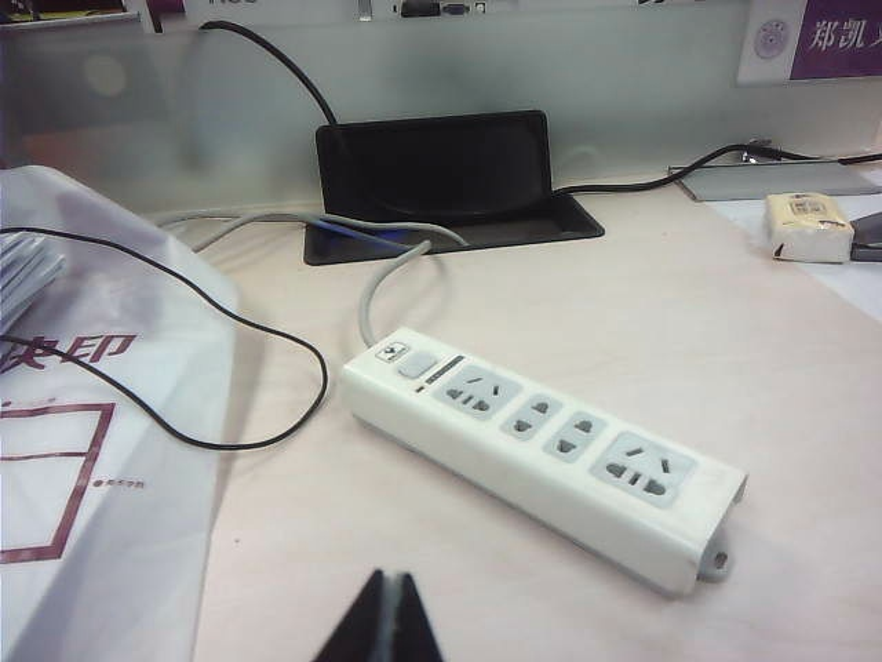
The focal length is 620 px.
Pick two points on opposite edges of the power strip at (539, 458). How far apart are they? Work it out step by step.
Actual span ≈ 5.8 cm
Endpoints: (519, 507), (567, 396)
Span in pixels = sqrt((567 - 519)^2 + (507 - 396)^2) = 121 px
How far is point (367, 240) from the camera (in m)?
0.560
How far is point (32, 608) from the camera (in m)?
0.229
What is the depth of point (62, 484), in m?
0.279
